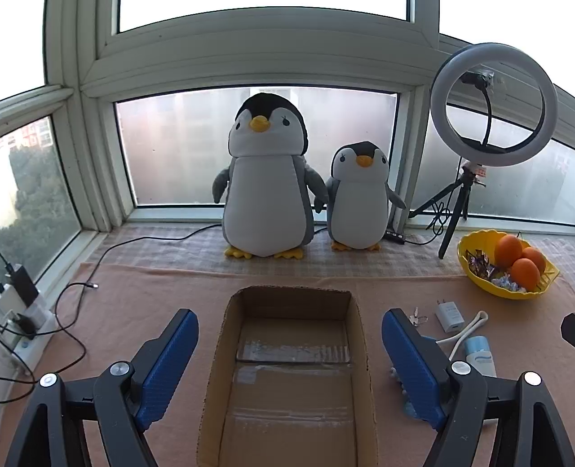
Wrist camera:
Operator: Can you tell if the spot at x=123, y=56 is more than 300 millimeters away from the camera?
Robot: yes
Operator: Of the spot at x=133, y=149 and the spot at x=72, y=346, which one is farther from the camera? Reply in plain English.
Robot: That would be the spot at x=133, y=149.
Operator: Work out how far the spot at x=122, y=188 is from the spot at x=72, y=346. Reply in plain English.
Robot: Looks like 410 millimeters.
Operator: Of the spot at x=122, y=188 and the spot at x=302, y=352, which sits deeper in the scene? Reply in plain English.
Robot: The spot at x=122, y=188 is deeper.
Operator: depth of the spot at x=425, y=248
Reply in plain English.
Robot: The camera is 565 millimeters from the spot at x=425, y=248.
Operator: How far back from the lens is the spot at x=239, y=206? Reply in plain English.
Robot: 494 millimeters or so.
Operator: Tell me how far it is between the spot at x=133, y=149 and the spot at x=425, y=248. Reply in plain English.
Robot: About 719 millimeters, straight-line.
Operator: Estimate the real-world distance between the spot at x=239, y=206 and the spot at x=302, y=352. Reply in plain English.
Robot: Straight line: 275 millimeters.
